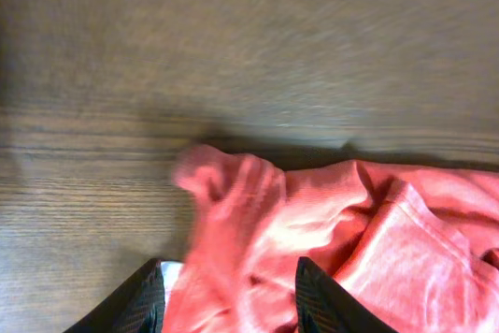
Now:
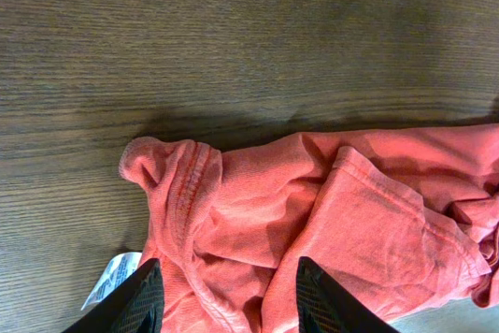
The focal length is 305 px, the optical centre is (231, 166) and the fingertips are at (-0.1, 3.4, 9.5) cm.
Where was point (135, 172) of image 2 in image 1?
[196, 183]
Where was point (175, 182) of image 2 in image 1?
[239, 199]
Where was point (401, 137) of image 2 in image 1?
[450, 177]
